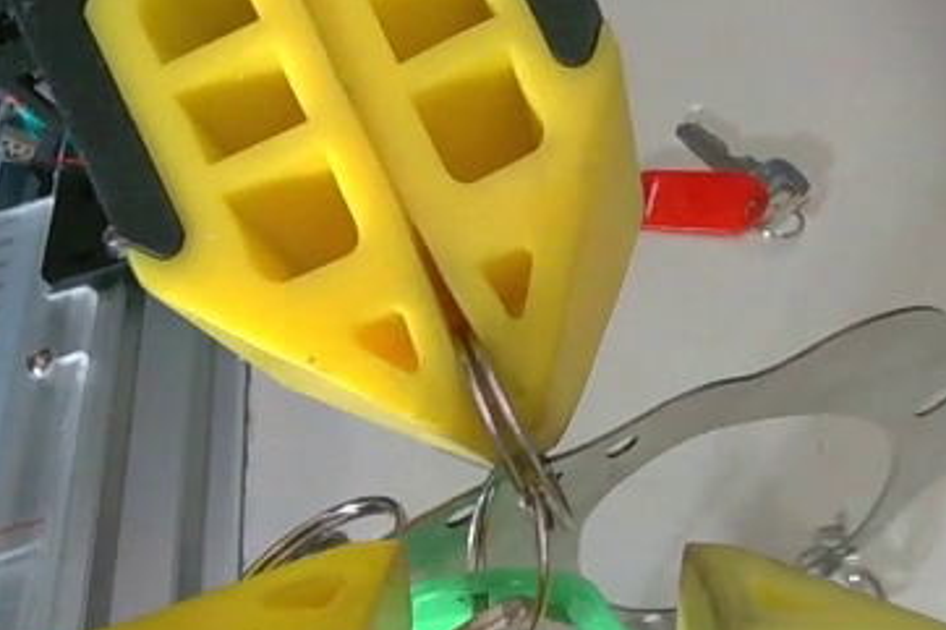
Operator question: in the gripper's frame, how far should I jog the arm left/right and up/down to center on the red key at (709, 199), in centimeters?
right by 5.2, down by 6.4
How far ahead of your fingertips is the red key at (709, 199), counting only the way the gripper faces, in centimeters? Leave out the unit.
22.0
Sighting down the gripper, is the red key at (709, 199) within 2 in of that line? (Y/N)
N
